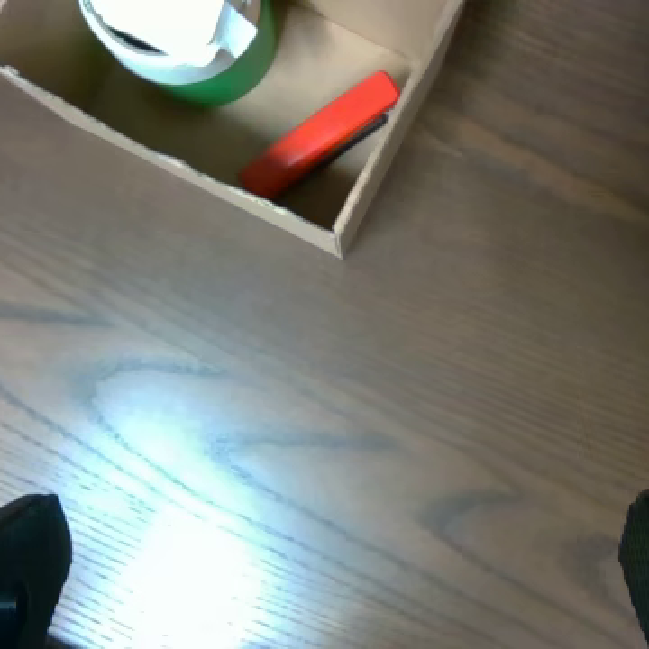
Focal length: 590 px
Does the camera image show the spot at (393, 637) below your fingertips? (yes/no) yes
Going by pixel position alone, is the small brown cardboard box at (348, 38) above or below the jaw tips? above
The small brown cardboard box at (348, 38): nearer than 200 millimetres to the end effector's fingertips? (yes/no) no
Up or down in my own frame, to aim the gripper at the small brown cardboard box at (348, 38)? up
